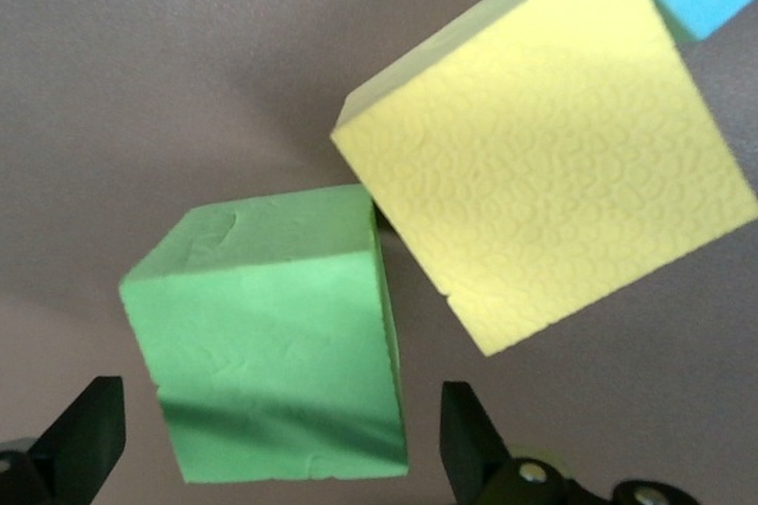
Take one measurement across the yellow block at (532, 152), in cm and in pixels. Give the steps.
Physical span ≈ 5.9 cm
Edge pixels: (393, 226), (686, 71)
Span in pixels = √((686 - 393)² + (226 - 71)²) = 331 px
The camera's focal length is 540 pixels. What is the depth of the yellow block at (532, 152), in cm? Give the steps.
Depth = focal length × physical span / span in pixels = 540 × 5.9 / 331 = 9.6 cm
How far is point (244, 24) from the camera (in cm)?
16.2
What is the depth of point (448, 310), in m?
0.185
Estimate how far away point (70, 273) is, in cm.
19.4
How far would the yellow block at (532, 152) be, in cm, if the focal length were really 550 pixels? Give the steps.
Depth = focal length × physical span / span in pixels = 550 × 5.9 / 331 = 9.8 cm
